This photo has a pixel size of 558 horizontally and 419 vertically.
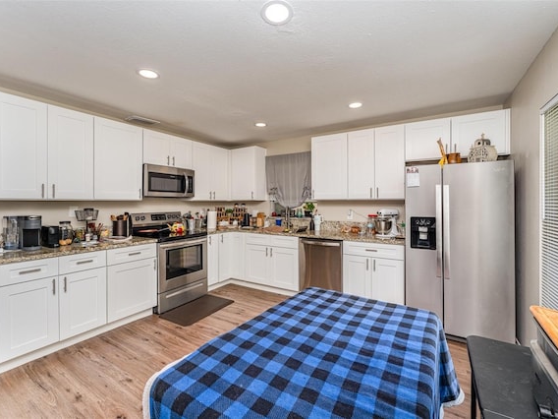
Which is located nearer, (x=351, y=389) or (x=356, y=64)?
(x=351, y=389)

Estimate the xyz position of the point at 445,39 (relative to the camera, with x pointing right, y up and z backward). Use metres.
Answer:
(1.14, 1.16, -1.80)

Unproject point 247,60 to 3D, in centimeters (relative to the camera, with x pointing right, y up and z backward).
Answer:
(-25, 117, -206)

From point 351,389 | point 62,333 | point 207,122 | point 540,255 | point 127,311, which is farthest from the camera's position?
point 207,122

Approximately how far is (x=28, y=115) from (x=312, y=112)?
2.87 metres

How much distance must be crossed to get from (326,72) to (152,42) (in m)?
1.35

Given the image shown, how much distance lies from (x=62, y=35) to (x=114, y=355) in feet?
8.29

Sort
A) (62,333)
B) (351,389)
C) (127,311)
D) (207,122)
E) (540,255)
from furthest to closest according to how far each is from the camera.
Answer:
(207,122) → (127,311) → (62,333) → (540,255) → (351,389)

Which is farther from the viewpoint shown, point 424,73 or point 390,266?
point 390,266

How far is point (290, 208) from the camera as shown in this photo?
445 centimetres

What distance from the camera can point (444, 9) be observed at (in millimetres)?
1521

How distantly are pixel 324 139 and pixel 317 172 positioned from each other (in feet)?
1.59

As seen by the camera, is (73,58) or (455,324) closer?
(73,58)

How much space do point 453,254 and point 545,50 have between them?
1.74 meters

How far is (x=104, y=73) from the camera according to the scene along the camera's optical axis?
7.35 ft

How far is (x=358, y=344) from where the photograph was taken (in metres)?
1.17

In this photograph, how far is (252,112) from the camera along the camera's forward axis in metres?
3.25

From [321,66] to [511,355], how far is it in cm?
220

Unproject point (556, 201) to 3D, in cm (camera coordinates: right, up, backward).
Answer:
(190, 6, -181)

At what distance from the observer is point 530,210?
7.20ft

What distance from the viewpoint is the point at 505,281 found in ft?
7.96

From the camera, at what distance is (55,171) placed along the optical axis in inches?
102

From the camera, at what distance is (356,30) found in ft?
5.61
